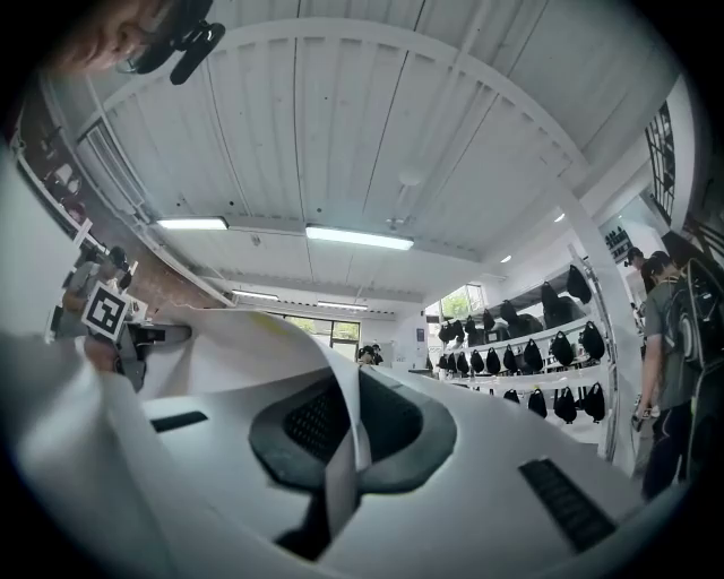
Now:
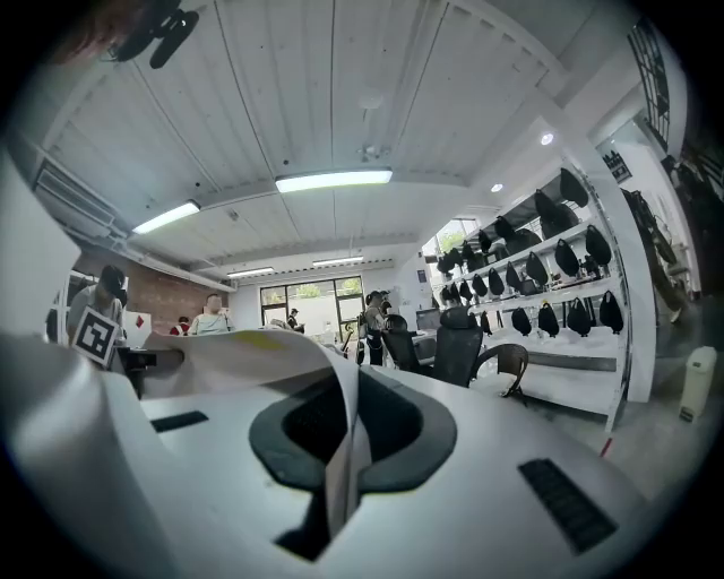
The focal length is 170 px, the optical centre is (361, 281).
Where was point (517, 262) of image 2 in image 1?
[516, 346]
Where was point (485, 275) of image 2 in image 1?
[484, 352]
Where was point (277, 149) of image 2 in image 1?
[314, 196]
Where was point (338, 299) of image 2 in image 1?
[333, 341]
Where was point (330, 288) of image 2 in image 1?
[327, 328]
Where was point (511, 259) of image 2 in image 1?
[511, 342]
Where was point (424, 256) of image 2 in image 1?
[426, 315]
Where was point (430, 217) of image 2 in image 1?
[439, 282]
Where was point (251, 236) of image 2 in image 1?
[266, 263]
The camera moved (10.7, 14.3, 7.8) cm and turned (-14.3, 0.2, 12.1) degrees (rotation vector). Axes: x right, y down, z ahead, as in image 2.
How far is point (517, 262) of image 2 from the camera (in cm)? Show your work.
Match in image 1: (516, 346)
Lens distortion: too large to triangulate
Estimated depth ≈ 123.0 cm
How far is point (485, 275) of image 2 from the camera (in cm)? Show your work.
Match in image 1: (484, 352)
Lens distortion: too large to triangulate
Estimated depth ≈ 160.3 cm
